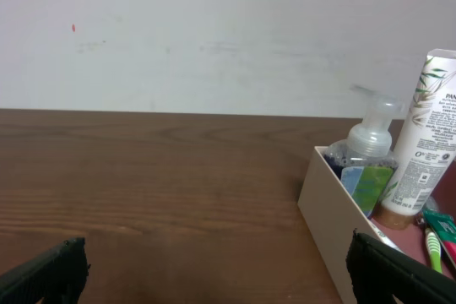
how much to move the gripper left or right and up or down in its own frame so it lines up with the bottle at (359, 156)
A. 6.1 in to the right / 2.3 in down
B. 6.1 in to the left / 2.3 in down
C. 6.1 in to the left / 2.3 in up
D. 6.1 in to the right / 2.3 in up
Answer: A
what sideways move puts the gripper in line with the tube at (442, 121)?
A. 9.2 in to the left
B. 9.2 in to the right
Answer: B
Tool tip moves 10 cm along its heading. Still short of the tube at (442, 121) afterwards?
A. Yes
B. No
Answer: A
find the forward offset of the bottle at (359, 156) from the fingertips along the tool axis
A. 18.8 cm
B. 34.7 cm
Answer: A
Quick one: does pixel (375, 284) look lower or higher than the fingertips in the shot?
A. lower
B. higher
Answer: A
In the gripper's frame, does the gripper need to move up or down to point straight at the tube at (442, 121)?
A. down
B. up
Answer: A
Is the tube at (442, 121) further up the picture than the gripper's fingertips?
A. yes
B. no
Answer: A
